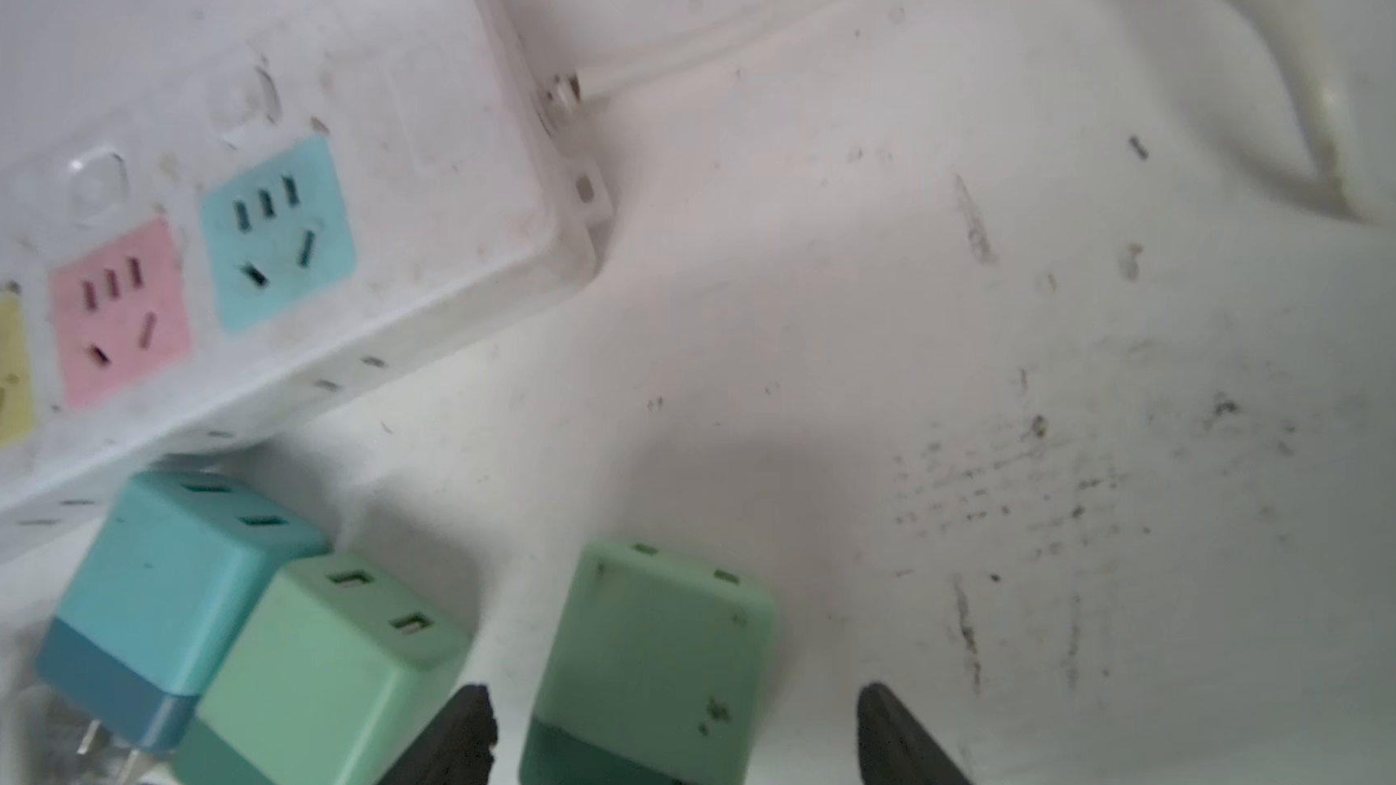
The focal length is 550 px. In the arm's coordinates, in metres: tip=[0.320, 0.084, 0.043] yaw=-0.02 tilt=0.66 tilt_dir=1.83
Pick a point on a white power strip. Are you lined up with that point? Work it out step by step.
White power strip: at (319, 213)
Spot straight below the gripper: (678, 691)
Gap right in the picture ≈ -0.078 m
Gap up in the picture ≈ 0.091 m
Picture right, in the arm's axes = (cos(yaw), sin(yaw)) = (cos(-0.02), sin(-0.02)) = (1.000, -0.020)
Picture up, in the arm's axes = (-sin(yaw), cos(yaw)) = (0.020, 1.000)
Move = gap right × picture right + gap up × picture up = -0.078 × (1.000, -0.020) + 0.091 × (0.020, 1.000) = (-0.076, 0.093) m
New position = tip + move = (0.320, 0.084) + (-0.076, 0.093) = (0.244, 0.177) m
Distance to move = √((-0.076)² + 0.093²) = 0.120 m
Lined up (within 0.02 m)? 0.120 ≥ 0.02, so no
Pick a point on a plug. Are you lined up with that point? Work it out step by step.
Plug: at (194, 543)
Spot straight below the gripper: (678, 691)
Gap right in the picture ≈ -0.105 m
Gap up in the picture ≈ 0.024 m
Picture right, in the arm's axes = (cos(yaw), sin(yaw)) = (cos(-0.02), sin(-0.02)) = (1.000, -0.020)
Picture up, in the arm's axes = (-sin(yaw), cos(yaw)) = (0.020, 1.000)
Move = gap right × picture right + gap up × picture up = -0.105 × (1.000, -0.020) + 0.024 × (0.020, 1.000) = (-0.105, 0.026) m
New position = tip + move = (0.320, 0.084) + (-0.105, 0.026) = (0.215, 0.110) m
Distance to move = √((-0.105)² + 0.026²) = 0.108 m
Lined up (within 0.02 m)? 0.108 ≥ 0.02, so no
